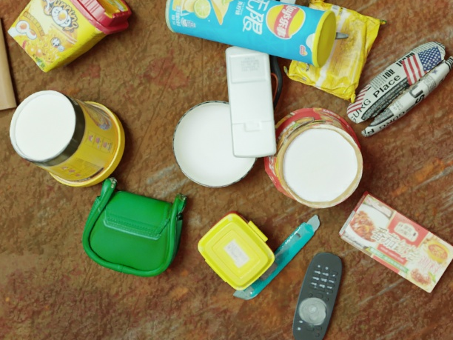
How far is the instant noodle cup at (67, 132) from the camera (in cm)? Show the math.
Endpoints: (9, 136), (124, 136)
Real size ≈ 15.1 cm
Size in the image = 124 - 9 = 115 px
Focal length ≈ 680 px
Depth = focal length × real size / size in the image = 680 × 15.1 / 115 = 89.3 cm
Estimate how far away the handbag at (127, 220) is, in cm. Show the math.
Endpoints: (87, 218), (179, 241)
Real size ≈ 13.2 cm
Size in the image = √((179 - 87)² + (241 - 218)²) = 95 px
Depth = focal length × real size / size in the image = 680 × 13.2 / 95 = 94.5 cm
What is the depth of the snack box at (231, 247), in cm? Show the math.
Endpoints: (213, 226), (261, 275)
Real size ≈ 9.6 cm
Size in the image = √((261 - 213)² + (275 - 226)²) = 69 px
Depth = focal length × real size / size in the image = 680 × 9.6 / 69 = 94.6 cm
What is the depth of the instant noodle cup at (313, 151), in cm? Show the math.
Endpoints: (315, 107), (315, 208)
Real size ≈ 13.7 cm
Size in the image = 208 - 107 = 101 px
Depth = focal length × real size / size in the image = 680 × 13.7 / 101 = 92.2 cm
